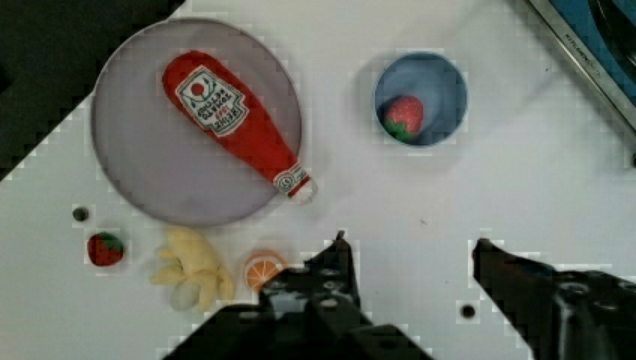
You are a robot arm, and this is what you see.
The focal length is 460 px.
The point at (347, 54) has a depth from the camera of 22.2 inches.
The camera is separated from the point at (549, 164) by 22.2 inches.
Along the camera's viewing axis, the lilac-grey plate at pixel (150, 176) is 21.7 inches out.
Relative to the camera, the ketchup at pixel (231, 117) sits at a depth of 19.9 inches.
